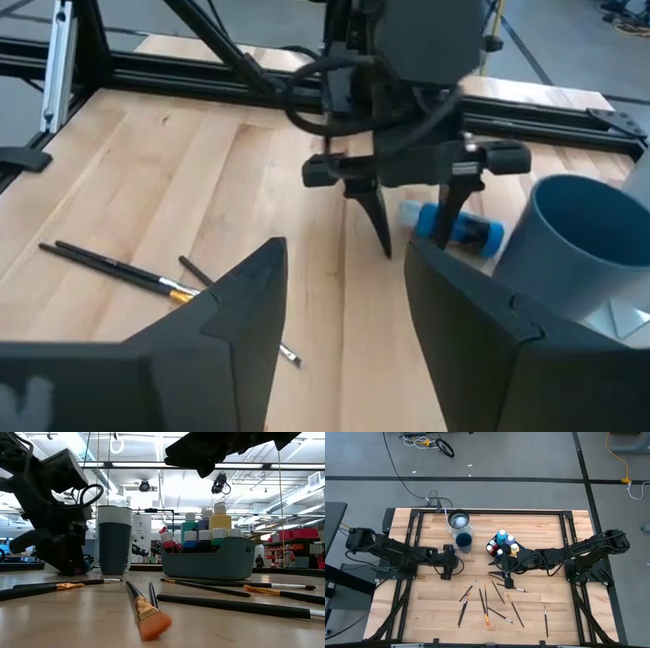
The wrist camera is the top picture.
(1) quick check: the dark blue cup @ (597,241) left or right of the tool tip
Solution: right
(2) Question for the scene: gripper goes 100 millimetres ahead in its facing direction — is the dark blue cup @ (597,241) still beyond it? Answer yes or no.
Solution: yes
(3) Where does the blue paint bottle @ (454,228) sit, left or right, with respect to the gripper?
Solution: right
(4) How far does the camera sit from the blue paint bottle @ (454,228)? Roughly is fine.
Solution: around 376 millimetres
